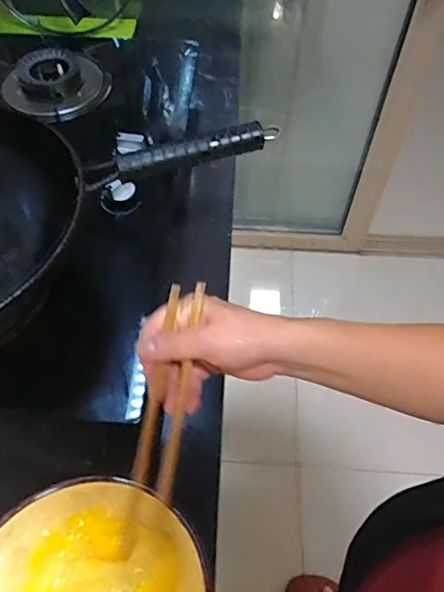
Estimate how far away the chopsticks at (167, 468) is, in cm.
41.5
